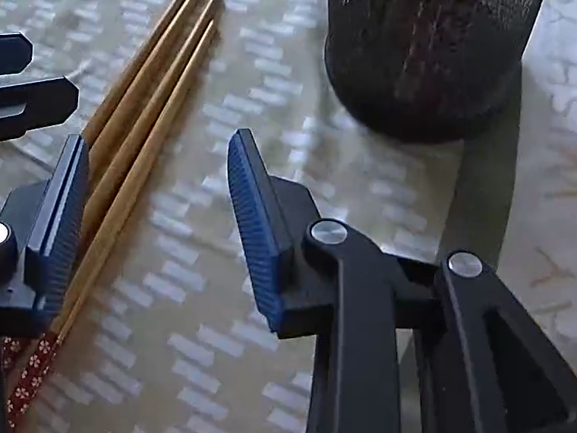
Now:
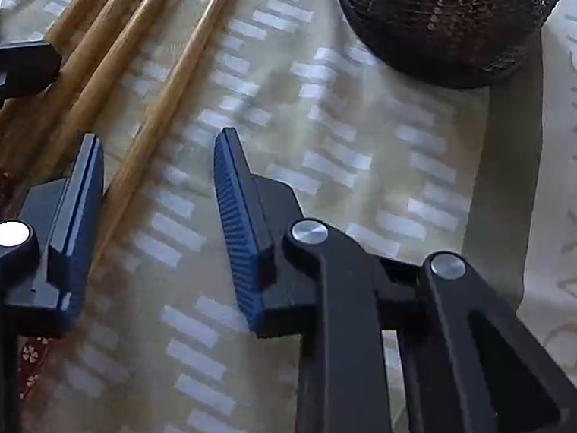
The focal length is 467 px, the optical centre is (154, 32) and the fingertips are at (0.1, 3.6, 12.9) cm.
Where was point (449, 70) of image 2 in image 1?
[424, 127]
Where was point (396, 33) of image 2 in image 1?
[372, 98]
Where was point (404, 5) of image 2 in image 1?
[375, 76]
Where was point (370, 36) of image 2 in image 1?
[351, 101]
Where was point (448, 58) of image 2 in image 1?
[422, 117]
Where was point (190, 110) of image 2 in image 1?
[196, 177]
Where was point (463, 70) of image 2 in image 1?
[436, 126]
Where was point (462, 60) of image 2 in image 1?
[435, 117]
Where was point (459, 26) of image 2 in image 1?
[423, 92]
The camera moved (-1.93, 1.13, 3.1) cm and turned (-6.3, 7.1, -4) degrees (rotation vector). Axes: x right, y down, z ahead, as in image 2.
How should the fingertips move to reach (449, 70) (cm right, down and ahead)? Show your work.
Same point in image 1: (424, 127)
Lens distortion: too large to triangulate
Depth ≈ 12.4 cm
Right of the camera ≈ 9.2 cm
Down from the camera ≈ 1.2 cm
Offset = (right, down, depth) - fingertips = (9.2, 1.2, 12.4) - (0.1, 3.6, 12.9) = (9.1, -2.4, -0.5) cm
Between the fingers? no
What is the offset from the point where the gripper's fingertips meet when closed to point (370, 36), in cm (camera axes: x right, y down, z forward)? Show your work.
Same point in image 1: (351, 101)
Lens distortion: significant, but it mostly cancels in the depth
With the camera's turn undone = (351, 101) rotated by (6.3, -7.1, 4) degrees = (281, 58)
Shift in x = 281 - 370 = -89 px
Pixels from centre = 281 - 154 = 127 px
Depth = (focal length · move right - pixels from centre · move ahead) / shift = (467 · (-1.93) - 127 · 3.1) / (-89) = (-901.31 - 393.7) / (-89) = -1295.01 / (-89) = 14.6 cm
Right of the camera ≈ 7.3 cm
Down from the camera ≈ 0.1 cm
Offset = (right, down, depth) - fingertips = (7.3, 0.1, 14.6) - (0.1, 3.6, 12.9) = (7.2, -3.5, 1.7) cm
Between the fingers? no
